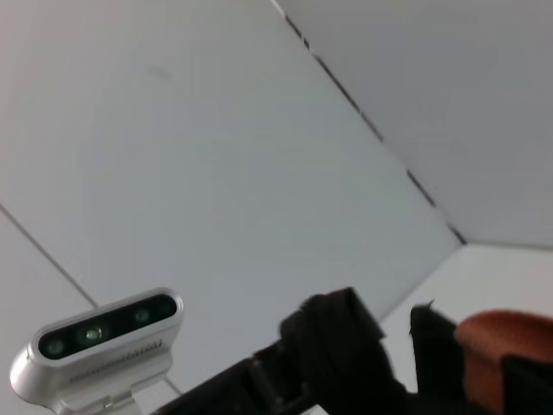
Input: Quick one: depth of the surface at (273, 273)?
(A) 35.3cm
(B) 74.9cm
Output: B
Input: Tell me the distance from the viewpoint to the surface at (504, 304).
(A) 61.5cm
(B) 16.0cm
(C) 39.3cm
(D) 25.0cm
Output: A
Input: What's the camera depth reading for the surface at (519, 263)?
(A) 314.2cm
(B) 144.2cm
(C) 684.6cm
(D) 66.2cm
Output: D
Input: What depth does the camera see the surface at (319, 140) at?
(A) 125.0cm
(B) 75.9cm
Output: B
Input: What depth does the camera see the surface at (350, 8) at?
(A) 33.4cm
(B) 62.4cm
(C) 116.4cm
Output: B
